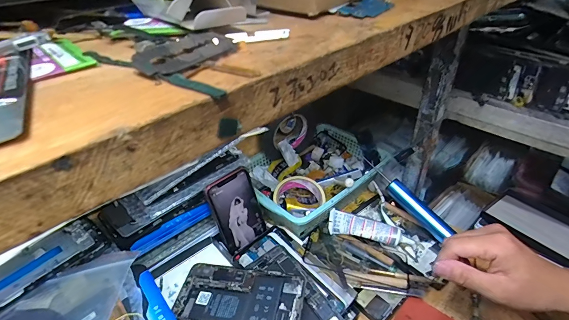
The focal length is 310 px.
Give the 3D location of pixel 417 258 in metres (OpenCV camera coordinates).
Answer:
(0.209, 0.155, 0.494)

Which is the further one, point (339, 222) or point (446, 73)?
point (339, 222)

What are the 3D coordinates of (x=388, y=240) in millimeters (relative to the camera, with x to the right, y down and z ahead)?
(164, 127, 496)

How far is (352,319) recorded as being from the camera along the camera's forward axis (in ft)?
1.394

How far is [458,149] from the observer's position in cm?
86.3

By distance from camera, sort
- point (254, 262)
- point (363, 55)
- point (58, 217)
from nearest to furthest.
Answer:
point (58, 217), point (363, 55), point (254, 262)

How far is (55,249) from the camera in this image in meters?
0.372

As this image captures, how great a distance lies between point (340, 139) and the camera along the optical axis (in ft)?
2.222

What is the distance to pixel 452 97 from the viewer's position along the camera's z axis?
444 mm

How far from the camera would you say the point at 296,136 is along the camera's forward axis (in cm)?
67.1

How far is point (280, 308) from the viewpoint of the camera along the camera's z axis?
36.1 cm

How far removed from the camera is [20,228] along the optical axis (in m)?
0.071

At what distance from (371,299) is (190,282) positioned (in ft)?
0.832

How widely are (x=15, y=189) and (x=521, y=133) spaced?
0.492 m

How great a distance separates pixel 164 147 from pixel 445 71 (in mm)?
423

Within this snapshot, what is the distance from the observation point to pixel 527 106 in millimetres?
400

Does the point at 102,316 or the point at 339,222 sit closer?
the point at 102,316

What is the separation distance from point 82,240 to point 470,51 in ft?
1.753

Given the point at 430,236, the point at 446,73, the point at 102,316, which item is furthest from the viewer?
the point at 430,236

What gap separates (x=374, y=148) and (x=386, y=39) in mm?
504

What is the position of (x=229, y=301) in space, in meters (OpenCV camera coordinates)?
(-0.066, 0.169, 0.376)

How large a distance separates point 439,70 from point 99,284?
47.5 cm

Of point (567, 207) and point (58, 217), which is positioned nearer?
point (58, 217)
